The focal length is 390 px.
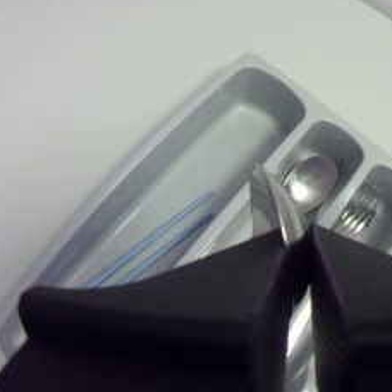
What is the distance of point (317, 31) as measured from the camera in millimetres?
441

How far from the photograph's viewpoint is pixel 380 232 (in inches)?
13.15

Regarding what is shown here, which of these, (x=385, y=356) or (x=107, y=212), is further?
(x=107, y=212)

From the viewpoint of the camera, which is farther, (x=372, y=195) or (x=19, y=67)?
(x=19, y=67)

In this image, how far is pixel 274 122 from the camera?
0.38 meters

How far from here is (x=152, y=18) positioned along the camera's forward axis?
43.3 centimetres

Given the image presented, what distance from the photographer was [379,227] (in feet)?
1.11

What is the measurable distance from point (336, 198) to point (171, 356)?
0.29 m

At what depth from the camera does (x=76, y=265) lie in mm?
327

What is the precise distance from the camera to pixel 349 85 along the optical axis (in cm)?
41.4

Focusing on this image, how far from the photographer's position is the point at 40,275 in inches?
11.40

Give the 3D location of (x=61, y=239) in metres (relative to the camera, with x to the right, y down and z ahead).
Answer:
(-0.107, 0.036, 0.294)

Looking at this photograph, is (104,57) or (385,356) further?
(104,57)

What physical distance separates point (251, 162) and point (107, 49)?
0.681 feet

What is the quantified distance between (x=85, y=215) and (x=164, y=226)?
0.08 metres

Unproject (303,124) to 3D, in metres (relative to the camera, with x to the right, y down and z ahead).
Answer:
(0.092, -0.061, 0.323)

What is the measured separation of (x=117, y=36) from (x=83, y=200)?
19.4cm
